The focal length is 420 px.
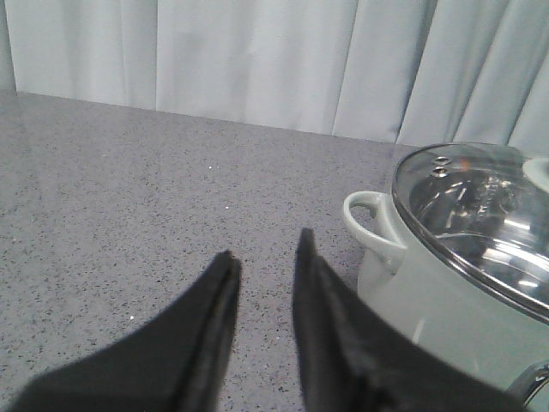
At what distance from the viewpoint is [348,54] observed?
695 millimetres

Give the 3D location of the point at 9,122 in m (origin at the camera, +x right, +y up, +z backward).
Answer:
(-0.418, 0.102, -0.669)

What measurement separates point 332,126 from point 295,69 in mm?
121

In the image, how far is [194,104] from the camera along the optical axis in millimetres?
769

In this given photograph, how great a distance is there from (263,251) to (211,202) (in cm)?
11.4

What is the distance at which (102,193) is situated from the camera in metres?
0.524

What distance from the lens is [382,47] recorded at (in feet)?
2.244

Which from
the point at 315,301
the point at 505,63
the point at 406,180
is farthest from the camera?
the point at 505,63

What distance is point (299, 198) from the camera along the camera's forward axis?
0.567m

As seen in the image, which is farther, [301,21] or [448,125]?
[448,125]

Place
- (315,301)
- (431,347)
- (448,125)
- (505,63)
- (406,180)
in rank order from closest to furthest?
(315,301), (431,347), (406,180), (505,63), (448,125)

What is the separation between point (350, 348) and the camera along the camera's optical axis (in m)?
0.076

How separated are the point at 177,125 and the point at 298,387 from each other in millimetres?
520

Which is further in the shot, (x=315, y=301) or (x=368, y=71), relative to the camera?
(x=368, y=71)

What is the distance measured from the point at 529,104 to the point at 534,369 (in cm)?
59.5

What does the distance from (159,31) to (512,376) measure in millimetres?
676

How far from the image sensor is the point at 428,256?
0.269 metres

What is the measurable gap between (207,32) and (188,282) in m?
0.457

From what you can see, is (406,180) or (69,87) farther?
(69,87)

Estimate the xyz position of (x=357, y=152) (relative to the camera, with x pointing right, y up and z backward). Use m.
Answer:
(0.140, 0.059, -0.719)

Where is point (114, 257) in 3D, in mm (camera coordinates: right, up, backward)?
(-161, -71, -424)

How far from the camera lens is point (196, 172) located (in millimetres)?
596

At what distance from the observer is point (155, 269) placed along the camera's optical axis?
0.416 meters
